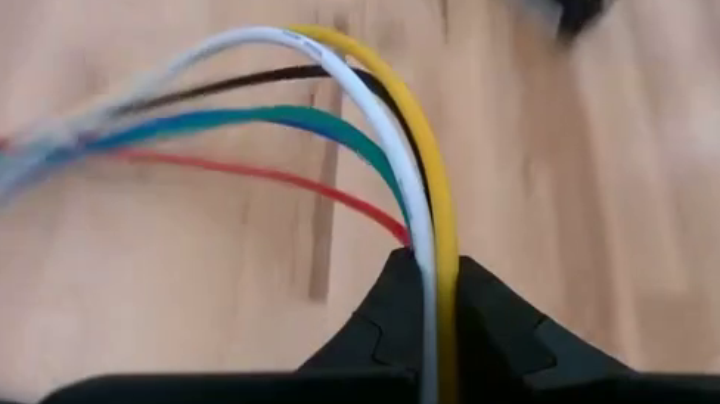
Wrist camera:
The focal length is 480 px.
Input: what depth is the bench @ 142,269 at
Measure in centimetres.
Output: 23.5 cm
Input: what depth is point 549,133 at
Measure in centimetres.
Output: 30.9 cm
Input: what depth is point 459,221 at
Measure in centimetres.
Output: 27.0 cm
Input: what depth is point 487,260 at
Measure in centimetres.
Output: 26.4 cm
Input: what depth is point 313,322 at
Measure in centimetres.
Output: 23.6 cm
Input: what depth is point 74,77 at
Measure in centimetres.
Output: 27.0 cm
